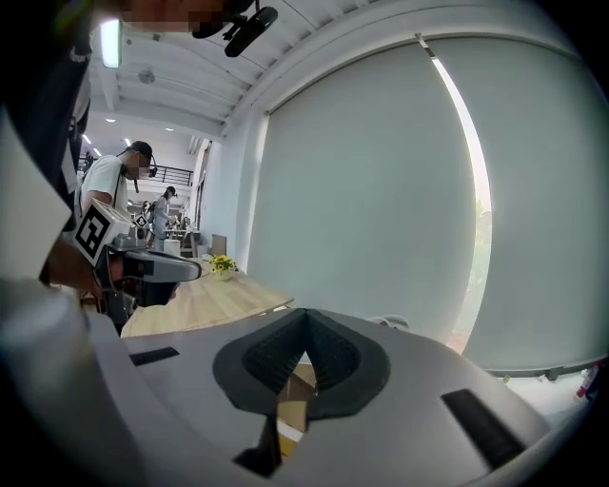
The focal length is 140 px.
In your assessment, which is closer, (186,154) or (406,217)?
(406,217)

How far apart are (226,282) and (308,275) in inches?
22.22

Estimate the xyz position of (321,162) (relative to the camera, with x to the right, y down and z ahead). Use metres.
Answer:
(0.091, -0.540, 0.930)

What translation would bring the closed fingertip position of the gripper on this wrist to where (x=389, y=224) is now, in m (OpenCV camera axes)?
(0.430, -0.129, 0.581)

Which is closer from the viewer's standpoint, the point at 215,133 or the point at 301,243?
the point at 301,243

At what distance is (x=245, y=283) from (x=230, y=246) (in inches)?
35.77

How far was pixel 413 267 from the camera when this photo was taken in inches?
24.35

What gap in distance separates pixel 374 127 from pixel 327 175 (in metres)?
0.413

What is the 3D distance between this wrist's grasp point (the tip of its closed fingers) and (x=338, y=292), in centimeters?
87.7

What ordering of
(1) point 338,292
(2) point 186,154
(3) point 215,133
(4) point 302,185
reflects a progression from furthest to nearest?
1. (2) point 186,154
2. (3) point 215,133
3. (4) point 302,185
4. (1) point 338,292

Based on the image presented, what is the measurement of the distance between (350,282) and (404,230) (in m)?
0.435

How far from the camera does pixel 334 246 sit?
909 mm

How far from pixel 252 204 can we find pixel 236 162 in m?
0.545

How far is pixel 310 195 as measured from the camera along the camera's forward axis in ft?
3.300

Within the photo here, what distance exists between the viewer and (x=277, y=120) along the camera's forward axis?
1.223 metres

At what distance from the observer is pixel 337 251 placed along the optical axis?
0.897 m

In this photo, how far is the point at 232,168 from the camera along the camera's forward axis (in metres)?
1.500

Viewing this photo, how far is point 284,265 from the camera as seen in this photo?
122.2 cm

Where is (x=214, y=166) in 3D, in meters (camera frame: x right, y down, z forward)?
(-1.633, -1.273, 2.106)

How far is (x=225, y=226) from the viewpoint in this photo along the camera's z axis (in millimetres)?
1603

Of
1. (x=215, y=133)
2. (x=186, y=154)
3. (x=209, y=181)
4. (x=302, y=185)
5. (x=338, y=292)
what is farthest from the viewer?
(x=186, y=154)

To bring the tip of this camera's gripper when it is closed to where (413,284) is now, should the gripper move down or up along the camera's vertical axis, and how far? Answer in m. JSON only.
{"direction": "down", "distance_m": 0.177}

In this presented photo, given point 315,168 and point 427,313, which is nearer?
point 427,313

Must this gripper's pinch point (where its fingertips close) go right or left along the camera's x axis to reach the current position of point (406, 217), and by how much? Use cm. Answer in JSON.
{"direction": "right", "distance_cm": 49.6}

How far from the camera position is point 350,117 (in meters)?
0.754

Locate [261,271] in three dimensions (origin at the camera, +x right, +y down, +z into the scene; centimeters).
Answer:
(-49.8, 34.0, 147.3)

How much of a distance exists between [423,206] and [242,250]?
1.560 meters
